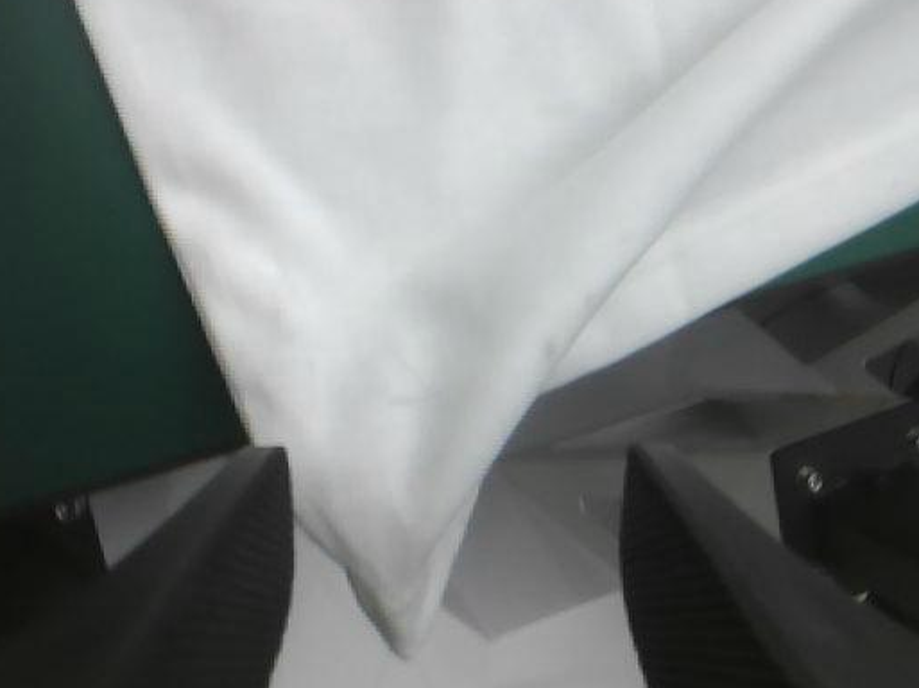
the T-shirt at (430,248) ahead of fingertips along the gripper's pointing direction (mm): 96
